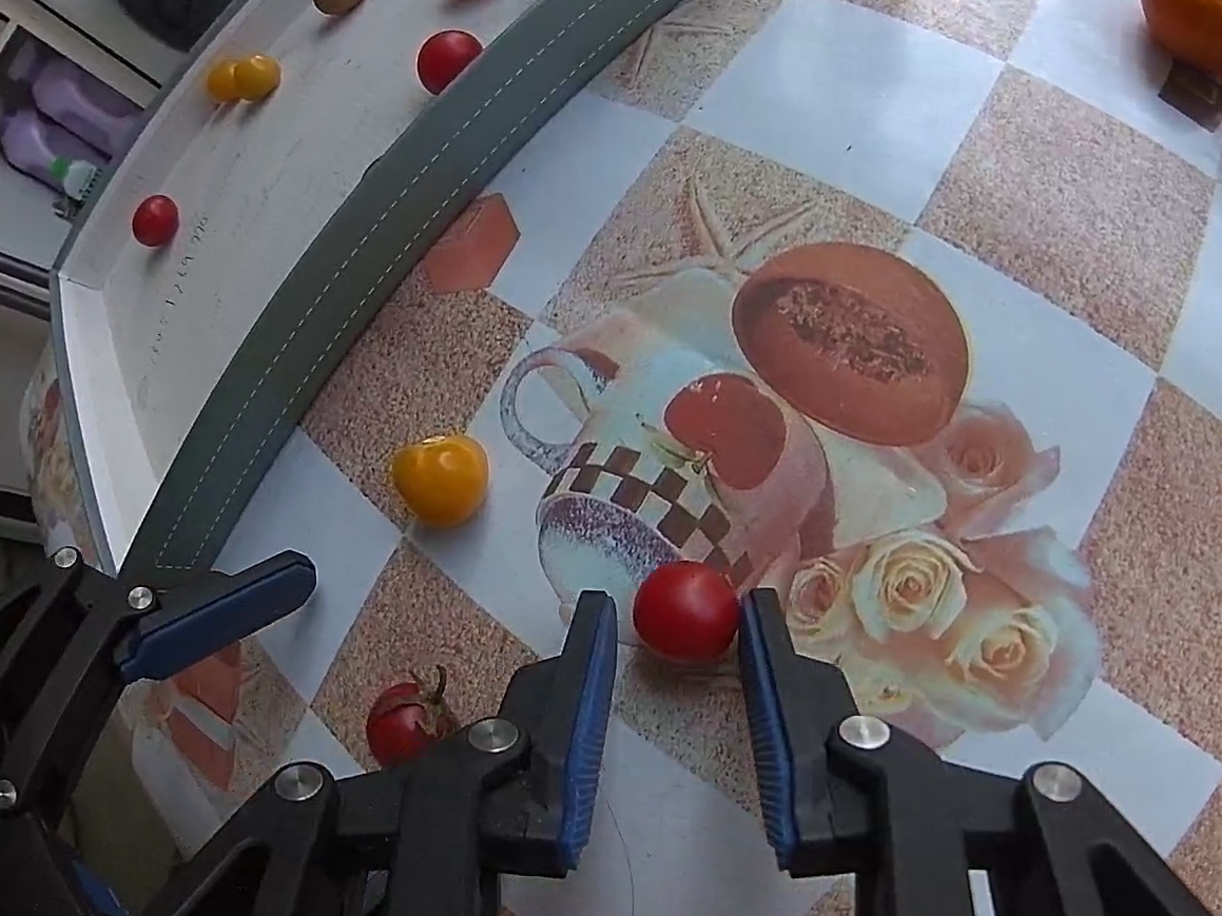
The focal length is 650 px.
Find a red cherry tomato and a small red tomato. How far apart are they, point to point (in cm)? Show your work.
Red cherry tomato: at (686, 611), depth ≈ 11.5 cm
Small red tomato: at (446, 55), depth ≈ 15.8 cm
Gap in the image plane ≈ 16.2 cm
Depth gap = 15.8 − 11.5 = 4.3 cm
Total distance = √(gap in the image plane² + depth gap²) = √(16.2² + 4.3²) = 16.8 cm
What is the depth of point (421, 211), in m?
0.15
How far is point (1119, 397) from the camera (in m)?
0.12
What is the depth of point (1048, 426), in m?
0.12
